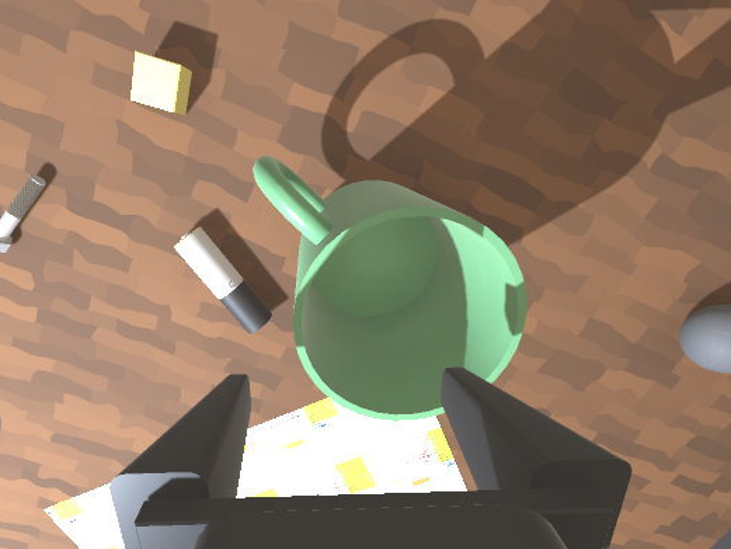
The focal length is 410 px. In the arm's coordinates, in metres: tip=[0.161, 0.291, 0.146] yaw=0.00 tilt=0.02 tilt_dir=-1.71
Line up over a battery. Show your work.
Battery: pixel (223, 280)
Spot straight below the gripper: (329, 279)
Offset right in the picture ≈ -0.058 m
Offset up in the picture ≈ 0.006 m
Picture right, in the arm's axes = (cos(yaw), sin(yaw)) = (cos(0.00), sin(0.00)) = (1.000, 0.000)
Picture up, in the arm's axes = (-sin(yaw), cos(yaw)) = (0.000, 1.000)
Move = offset right * picture right + offset up * picture up = -0.058 * (1.000, 0.000) + 0.006 * (0.000, 1.000) = (-0.058, 0.006) m
Target = tip + move = (0.161, 0.291) + (-0.058, 0.006) = (0.103, 0.297) m
Distance to move = sqrt((-0.058)^2 + 0.006^2) = 0.058 m
Lined up before moving (within 0.02 m)? 0.058 >= 0.02, so no
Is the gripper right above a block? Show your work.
Block: pixel (160, 83)
Spot straight below the gripper: (329, 279)
Offset right in the picture ≈ -0.076 m
Offset up in the picture ≈ 0.102 m
Picture right, in the arm's axes = (cos(yaw), sin(yaw)) = (cos(0.00), sin(0.00)) = (1.000, 0.000)
Picture up, in the arm's axes = (-sin(yaw), cos(yaw)) = (0.000, 1.000)
Move = offset right * picture right + offset up * picture up = -0.076 * (1.000, 0.000) + 0.102 * (0.000, 1.000) = (-0.076, 0.102) m
Target = tip + move = (0.161, 0.291) + (-0.076, 0.102) = (0.085, 0.393) m
Distance to move = sqrt((-0.076)^2 + 0.102^2) = 0.127 m
Lined up (within 0.02 m)? 0.127 >= 0.02, so no
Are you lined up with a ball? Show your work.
Ball: pixel (723, 339)
Spot straight below the gripper: (329, 279)
Offset right in the picture ≈ 0.215 m
Offset up in the picture ≈ -0.032 m
Picture right, in the arm's axes = (cos(yaw), sin(yaw)) = (cos(0.00), sin(0.00)) = (1.000, 0.000)
Picture up, in the arm's axes = (-sin(yaw), cos(yaw)) = (0.000, 1.000)
Move = offset right * picture right + offset up * picture up = 0.215 * (1.000, 0.000) + (-0.032) * (0.000, 1.000) = (0.215, -0.032) m
Target = tip + move = (0.161, 0.291) + (0.215, -0.032) = (0.376, 0.259) m
Distance to move = sqrt(0.215^2 + (-0.032)^2) = 0.217 m
Lined up (within 0.02 m)? 0.217 >= 0.02, so no
